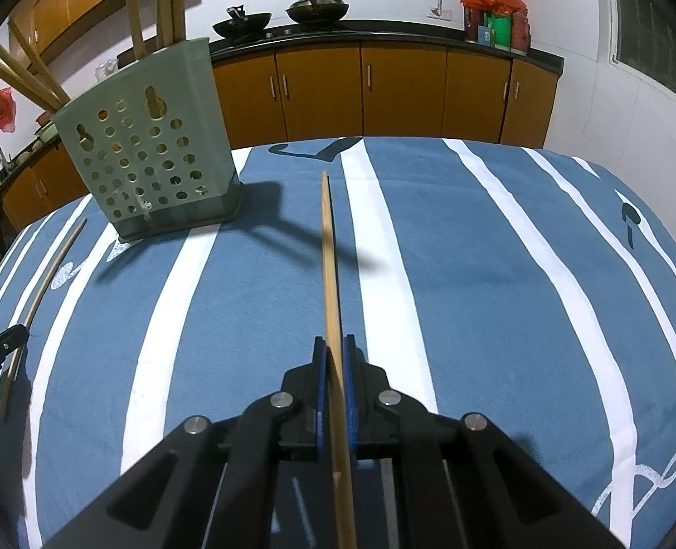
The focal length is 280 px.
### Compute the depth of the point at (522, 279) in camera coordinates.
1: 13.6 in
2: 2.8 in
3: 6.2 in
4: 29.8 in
3: 6.2 in

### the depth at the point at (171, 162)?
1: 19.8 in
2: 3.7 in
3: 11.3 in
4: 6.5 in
4: 6.5 in

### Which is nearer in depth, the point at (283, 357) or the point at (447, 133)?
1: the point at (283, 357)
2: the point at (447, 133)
1: the point at (283, 357)

